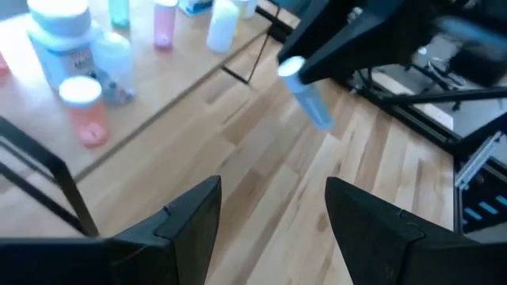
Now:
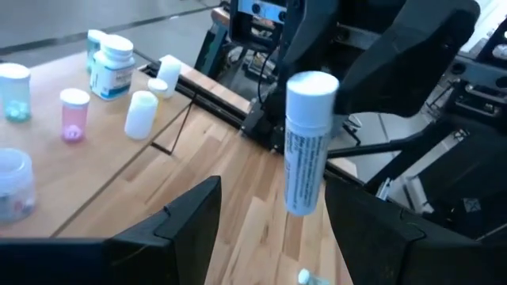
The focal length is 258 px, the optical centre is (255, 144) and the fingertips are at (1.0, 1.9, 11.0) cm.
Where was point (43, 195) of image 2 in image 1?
[141, 89]
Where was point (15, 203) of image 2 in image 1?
[120, 90]
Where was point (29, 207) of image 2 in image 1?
[130, 95]
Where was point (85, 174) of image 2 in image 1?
[172, 77]
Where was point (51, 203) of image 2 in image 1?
[146, 96]
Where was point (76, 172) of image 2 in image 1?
[165, 74]
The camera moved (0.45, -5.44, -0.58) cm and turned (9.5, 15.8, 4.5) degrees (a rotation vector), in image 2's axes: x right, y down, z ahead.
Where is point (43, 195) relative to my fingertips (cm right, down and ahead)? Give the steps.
Match in image 1: (141, 89)
Lens distortion: small
Without the rotation = (141, 89) rotated by (-9.5, -15.8, -4.5) degrees = (42, 140)
Disparity in y = 140 - 195 = -55 px
Pixels from centre = 140 - 144 = -4 px
Depth = (focal length · move down - pixels from centre · move ahead) / disparity = (258 · (-5.44) - (-4) · (-0.58)) / (-55) = (-1403.52 - 2.32) / (-55) = -1405.84 / (-55) = 25.6 cm
Right of the camera ≈ -21.3 cm
Down from the camera ≈ 5.1 cm
From the fingertips = (right, down, depth) - fingertips = (-21.3, 5.1, 25.6) - (1.0, 1.9, 11.0) = (-22.3, 3.2, 14.6) cm
Between the fingers? no
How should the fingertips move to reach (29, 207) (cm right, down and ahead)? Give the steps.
Match in image 1: (130, 95)
Lens distortion: small
Without the rotation = (130, 95) rotated by (-9.5, -15.8, -4.5) degrees = (26, 148)
Disparity in y = 148 - 207 = -59 px
Pixels from centre = 148 - 144 = 4 px
Depth = (focal length · move down - pixels from centre · move ahead) / disparity = (258 · (-5.44) - 4 · (-0.58)) / (-59) = (-1403.52 - (-2.32)) / (-59) = -1401.2 / (-59) = 23.7 cm
Right of the camera ≈ -21.0 cm
Down from the camera ≈ 5.8 cm
From the fingertips = (right, down, depth) - fingertips = (-21.0, 5.8, 23.7) - (1.0, 1.9, 11.0) = (-22.0, 3.9, 12.7) cm
Between the fingers? no
